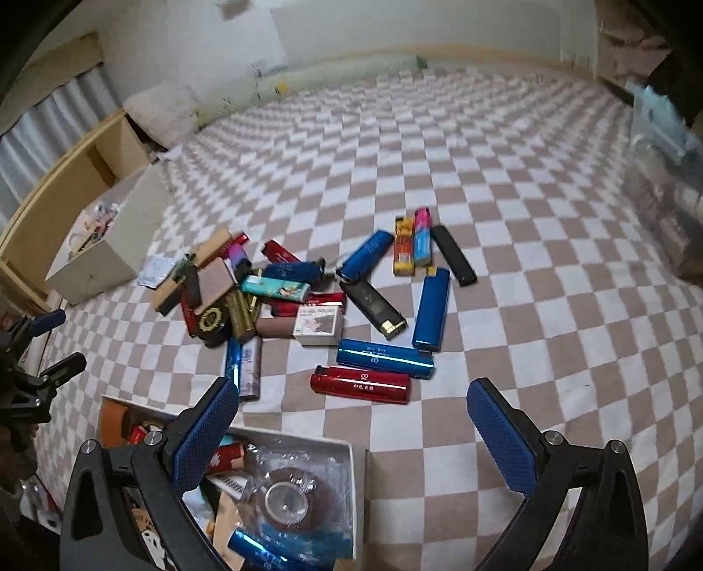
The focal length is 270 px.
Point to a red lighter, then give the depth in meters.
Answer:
(360, 384), 0.208 meters

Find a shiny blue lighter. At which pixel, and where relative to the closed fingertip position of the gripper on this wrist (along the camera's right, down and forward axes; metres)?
[384,356], offset (0.023, 0.008, 0.086)

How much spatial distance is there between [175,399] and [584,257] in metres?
0.49

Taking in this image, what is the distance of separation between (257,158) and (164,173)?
416 millimetres

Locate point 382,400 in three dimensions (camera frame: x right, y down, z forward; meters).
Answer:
(0.022, 0.077, 0.201)

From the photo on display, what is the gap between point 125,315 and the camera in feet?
1.14

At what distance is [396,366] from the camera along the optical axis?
210 mm

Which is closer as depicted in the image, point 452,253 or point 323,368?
point 323,368

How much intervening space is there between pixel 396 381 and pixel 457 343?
61 millimetres

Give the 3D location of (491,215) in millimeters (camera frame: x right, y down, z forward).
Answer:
(165, -104, 284)

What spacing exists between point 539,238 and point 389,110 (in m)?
0.48

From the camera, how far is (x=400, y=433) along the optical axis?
0.19 m

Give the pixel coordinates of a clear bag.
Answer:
(286, 501)

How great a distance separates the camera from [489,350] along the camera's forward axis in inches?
8.05

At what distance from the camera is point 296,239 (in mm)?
333

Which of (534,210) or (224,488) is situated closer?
(224,488)

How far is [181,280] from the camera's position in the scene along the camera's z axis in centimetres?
34.4

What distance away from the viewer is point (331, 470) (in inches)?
5.90

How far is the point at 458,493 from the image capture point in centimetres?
14.9

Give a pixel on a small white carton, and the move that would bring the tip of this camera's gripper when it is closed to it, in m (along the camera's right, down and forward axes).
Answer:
[320,324], offset (-0.031, -0.017, 0.107)

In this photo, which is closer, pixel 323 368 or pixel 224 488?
pixel 224 488
